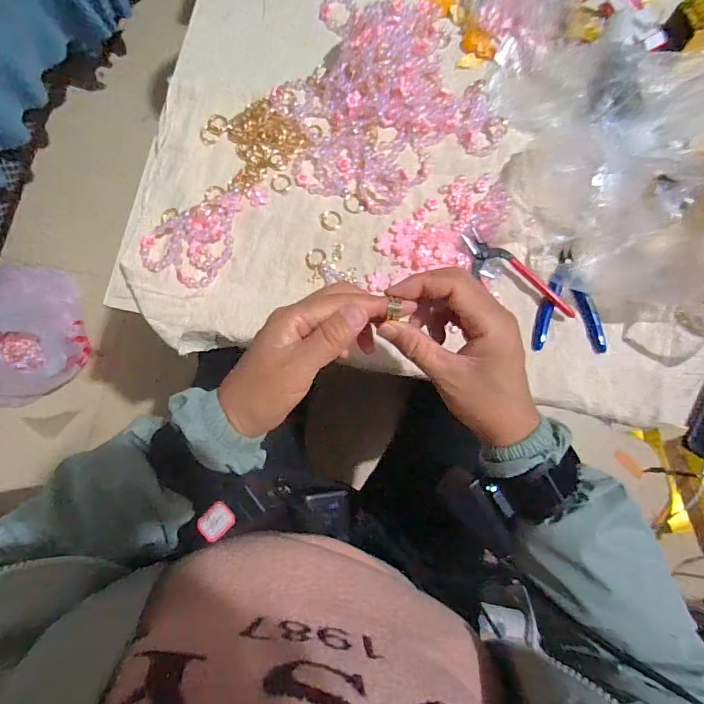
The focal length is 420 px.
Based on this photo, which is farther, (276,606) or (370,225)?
(370,225)

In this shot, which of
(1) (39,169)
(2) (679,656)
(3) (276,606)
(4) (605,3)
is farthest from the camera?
(1) (39,169)

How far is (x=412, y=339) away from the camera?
290 millimetres

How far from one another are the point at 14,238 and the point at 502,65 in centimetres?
114.4

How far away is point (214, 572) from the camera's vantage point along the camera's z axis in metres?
0.26

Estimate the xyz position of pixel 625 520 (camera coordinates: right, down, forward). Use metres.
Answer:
(0.190, 0.118, 0.293)

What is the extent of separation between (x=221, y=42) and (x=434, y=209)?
12.62 inches

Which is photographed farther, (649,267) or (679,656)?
(649,267)

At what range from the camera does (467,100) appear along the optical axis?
496mm

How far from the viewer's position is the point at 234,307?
456 mm

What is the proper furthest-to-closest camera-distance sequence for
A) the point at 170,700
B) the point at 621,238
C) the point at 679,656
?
the point at 621,238
the point at 679,656
the point at 170,700

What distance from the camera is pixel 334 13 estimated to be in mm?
507

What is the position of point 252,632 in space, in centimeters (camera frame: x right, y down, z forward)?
(-5.3, 14.8, 22.2)

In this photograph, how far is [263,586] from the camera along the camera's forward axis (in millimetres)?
255

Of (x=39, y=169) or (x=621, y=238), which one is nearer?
(x=621, y=238)

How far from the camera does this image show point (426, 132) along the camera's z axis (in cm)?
48.8

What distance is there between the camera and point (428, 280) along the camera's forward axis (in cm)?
28.5

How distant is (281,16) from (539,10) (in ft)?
1.00

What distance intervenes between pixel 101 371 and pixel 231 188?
0.70 m

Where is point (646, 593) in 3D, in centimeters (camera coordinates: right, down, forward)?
(20.3, 16.6, 28.9)

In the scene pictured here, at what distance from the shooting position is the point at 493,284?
18.64 inches

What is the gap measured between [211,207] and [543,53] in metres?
0.43

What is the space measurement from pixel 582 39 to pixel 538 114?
0.10m
